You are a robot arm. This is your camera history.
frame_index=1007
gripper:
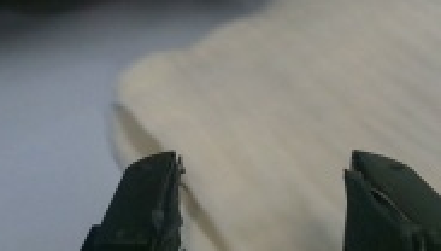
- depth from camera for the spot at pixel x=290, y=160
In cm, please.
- ~13.8 centimeters
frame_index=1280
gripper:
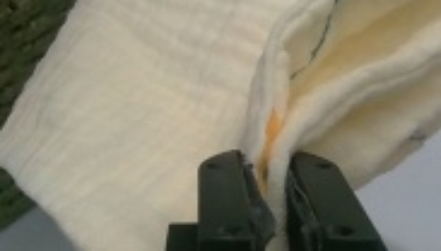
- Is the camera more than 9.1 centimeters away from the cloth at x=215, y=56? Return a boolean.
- True
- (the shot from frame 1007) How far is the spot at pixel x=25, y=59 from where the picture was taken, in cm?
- ~19.3 centimeters
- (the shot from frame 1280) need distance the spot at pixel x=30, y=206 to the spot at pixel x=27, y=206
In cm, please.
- ~0.2 centimeters
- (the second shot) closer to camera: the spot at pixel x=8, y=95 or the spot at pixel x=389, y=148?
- The spot at pixel x=389, y=148
